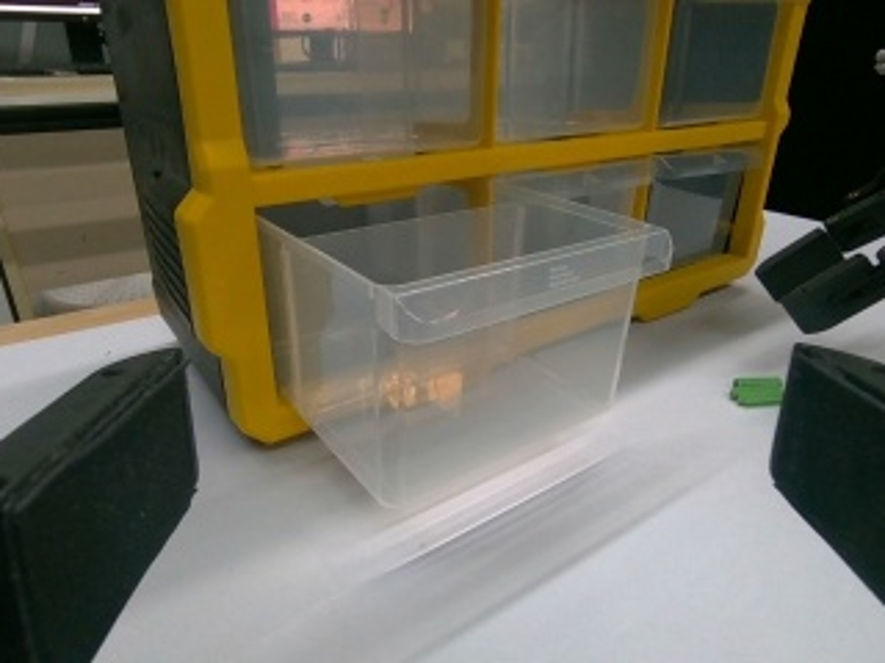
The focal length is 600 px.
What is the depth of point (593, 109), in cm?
31.5
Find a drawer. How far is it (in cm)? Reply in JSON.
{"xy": [460, 354], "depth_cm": 19.1}
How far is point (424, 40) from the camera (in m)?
0.248
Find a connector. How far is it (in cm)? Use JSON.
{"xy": [756, 390], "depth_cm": 30.2}
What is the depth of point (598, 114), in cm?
31.9
